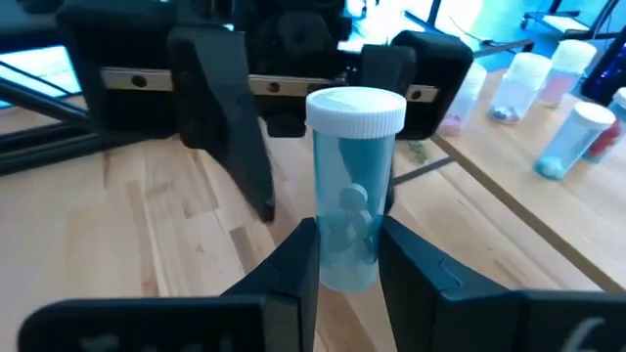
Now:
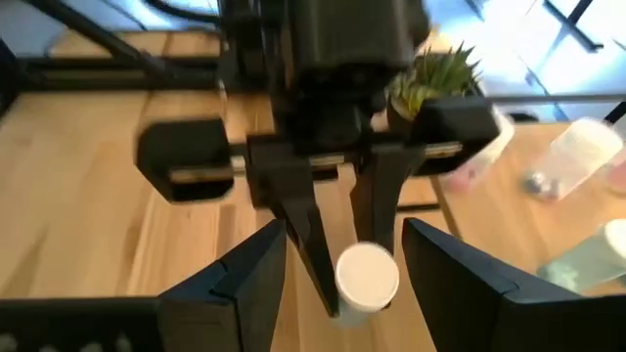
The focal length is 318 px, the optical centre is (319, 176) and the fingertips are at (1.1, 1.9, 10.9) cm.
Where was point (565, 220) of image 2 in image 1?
[530, 132]
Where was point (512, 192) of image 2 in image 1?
[488, 124]
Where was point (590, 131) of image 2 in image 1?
[528, 57]
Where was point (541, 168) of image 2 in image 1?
[499, 102]
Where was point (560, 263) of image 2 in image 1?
[550, 154]
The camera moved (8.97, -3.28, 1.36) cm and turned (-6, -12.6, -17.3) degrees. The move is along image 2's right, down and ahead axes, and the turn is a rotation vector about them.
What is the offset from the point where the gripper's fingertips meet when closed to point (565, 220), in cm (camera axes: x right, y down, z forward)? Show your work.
Same point in image 1: (530, 132)
Lens distortion: small
With the camera's turn undone = (530, 132) rotated by (6, 12.6, 17.3) degrees = (663, 177)
Disparity in x = 663 - 565 = 98 px
Pixels from centre = 663 - 319 = 344 px
Depth = (focal length · move right - pixels from centre · move ahead) / disparity = (318 · 8.97 - 344 · 1.36) / 98 = (2852.46 - 467.84) / 98 = 2384.62 / 98 = 24.3 cm
Right of the camera ≈ 19.1 cm
Down from the camera ≈ 3.4 cm
Offset = (right, down, depth) - fingertips = (19.1, 3.4, 24.3) - (1.1, 1.9, 10.9) = (18.0, 1.5, 13.4) cm
Between the fingers? no
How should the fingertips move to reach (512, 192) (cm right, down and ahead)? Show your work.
Same point in image 1: (488, 124)
Lens distortion: small
With the camera's turn undone = (488, 124) rotated by (6, 12.6, 17.3) degrees = (610, 153)
Disparity in x = 610 - 512 = 98 px
Pixels from centre = 610 - 319 = 291 px
Depth = (focal length · move right - pixels from centre · move ahead) / disparity = (318 · 8.97 - 291 · 1.36) / 98 = (2852.46 - 395.76) / 98 = 2456.7 / 98 = 25.1 cm
Right of the camera = (x - centre x) · depth / focal length = (512 - 319) · 25.1 / 318 = 15.2 cm
Down from the camera = (y - centre y) · depth / focal length = (192 - 176) · 25.1 / 318 = 1.3 cm
Offset = (right, down, depth) - fingertips = (15.2, 1.3, 25.1) - (1.1, 1.9, 10.9) = (14.1, -0.6, 14.2) cm
Between the fingers? no
